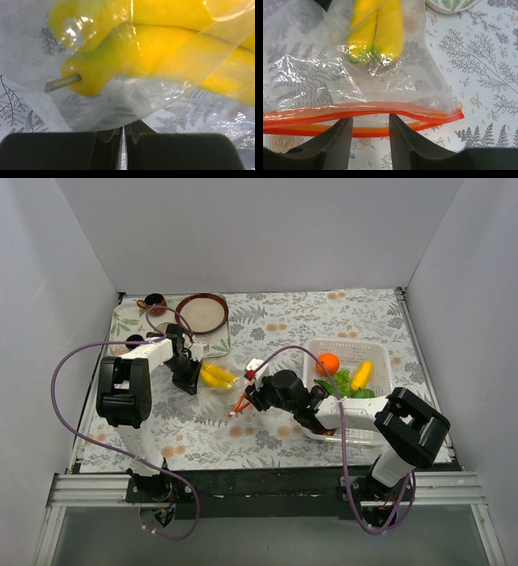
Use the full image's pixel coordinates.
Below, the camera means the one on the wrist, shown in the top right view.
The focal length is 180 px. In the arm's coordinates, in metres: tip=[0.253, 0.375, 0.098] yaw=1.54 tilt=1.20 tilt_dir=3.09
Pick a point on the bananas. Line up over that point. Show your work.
Bananas: at (378, 26)
Spot straight below the gripper: (368, 129)
Gap right in the picture ≈ 0.012 m
Gap up in the picture ≈ 0.133 m
Picture right, in the arm's axes = (cos(yaw), sin(yaw)) = (cos(1.54), sin(1.54)) = (0.031, 1.000)
Picture up, in the arm's axes = (-sin(yaw), cos(yaw)) = (-1.000, 0.031)
Move = gap right × picture right + gap up × picture up = 0.012 × (0.031, 1.000) + 0.133 × (-1.000, 0.031) = (-0.133, 0.016) m
Goal = tip + move = (0.253, 0.375) + (-0.133, 0.016) = (0.120, 0.391) m
Distance to move = √((-0.133)² + 0.016²) = 0.134 m
Lined up before moving (within 0.02 m)? 0.134 ≥ 0.02, so no
